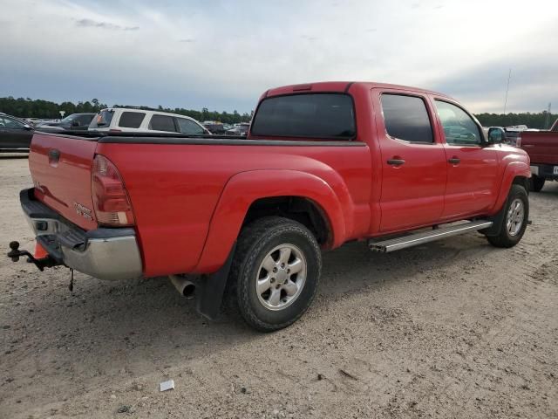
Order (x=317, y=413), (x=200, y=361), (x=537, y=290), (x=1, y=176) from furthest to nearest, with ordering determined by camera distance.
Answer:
(x=1, y=176) → (x=537, y=290) → (x=200, y=361) → (x=317, y=413)

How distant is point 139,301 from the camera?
3.65 metres

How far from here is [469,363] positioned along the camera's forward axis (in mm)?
2771

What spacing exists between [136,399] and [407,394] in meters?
1.54

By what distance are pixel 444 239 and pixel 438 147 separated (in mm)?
2030

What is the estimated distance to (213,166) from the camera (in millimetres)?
2623

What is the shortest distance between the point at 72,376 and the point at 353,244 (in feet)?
12.1

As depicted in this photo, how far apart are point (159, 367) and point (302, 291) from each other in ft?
3.77

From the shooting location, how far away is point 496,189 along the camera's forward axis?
512 centimetres

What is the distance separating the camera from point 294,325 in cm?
329

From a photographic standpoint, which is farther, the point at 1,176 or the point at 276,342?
the point at 1,176

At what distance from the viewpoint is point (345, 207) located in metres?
3.41

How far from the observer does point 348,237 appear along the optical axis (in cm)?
360

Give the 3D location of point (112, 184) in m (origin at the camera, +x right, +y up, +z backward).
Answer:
(-0.90, 0.13, -2.32)

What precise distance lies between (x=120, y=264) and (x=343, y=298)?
6.78ft

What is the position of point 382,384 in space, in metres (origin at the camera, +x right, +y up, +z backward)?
(0.62, -1.04, -2.55)

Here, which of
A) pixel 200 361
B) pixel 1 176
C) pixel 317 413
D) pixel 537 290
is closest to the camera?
pixel 317 413

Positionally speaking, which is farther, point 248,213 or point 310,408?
point 248,213

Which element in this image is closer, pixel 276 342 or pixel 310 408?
pixel 310 408

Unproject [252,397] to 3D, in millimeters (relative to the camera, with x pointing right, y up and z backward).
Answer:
(-150, -1062, -2412)

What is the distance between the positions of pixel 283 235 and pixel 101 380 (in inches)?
57.6

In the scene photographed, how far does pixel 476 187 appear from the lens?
15.7 feet

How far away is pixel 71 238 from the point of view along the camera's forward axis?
2592 mm
